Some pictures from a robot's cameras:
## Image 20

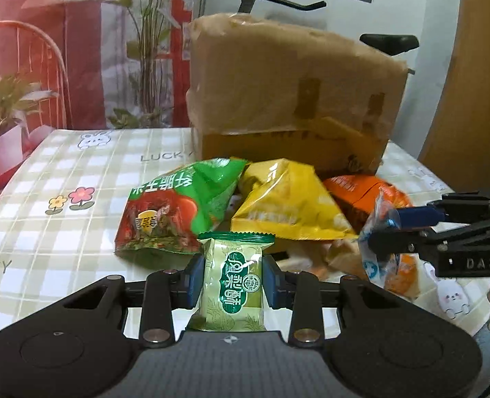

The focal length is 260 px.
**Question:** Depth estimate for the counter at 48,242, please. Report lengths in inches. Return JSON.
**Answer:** {"answer_in": 9.4}

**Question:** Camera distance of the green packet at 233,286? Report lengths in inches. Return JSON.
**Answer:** {"answer_in": 4.9}

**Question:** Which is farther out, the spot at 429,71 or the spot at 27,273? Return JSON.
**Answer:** {"answer": "spot at 429,71"}

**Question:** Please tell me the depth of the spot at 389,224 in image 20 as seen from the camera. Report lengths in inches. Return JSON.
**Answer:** {"answer_in": 6.6}

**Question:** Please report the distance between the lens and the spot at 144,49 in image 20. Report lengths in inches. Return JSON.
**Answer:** {"answer_in": 24.4}

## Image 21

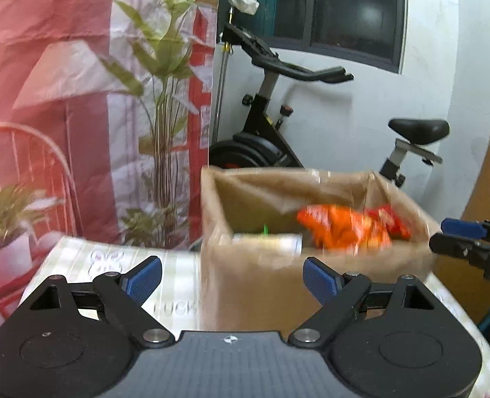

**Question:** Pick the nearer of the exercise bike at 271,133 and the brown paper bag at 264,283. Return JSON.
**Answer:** {"answer": "brown paper bag"}

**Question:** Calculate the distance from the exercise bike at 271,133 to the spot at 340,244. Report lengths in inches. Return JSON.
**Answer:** {"answer_in": 31.3}

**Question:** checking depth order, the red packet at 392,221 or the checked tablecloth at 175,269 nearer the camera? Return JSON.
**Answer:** {"answer": "red packet"}

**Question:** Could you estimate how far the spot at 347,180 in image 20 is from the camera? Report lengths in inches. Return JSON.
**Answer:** {"answer_in": 13.1}

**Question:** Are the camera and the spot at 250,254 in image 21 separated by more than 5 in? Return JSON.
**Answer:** {"answer": true}

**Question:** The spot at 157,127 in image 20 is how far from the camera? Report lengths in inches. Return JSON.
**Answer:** {"answer_in": 32.0}

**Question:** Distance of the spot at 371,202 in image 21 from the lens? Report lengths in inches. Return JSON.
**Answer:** {"answer_in": 15.9}

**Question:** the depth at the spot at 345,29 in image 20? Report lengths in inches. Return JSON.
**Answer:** {"answer_in": 37.5}

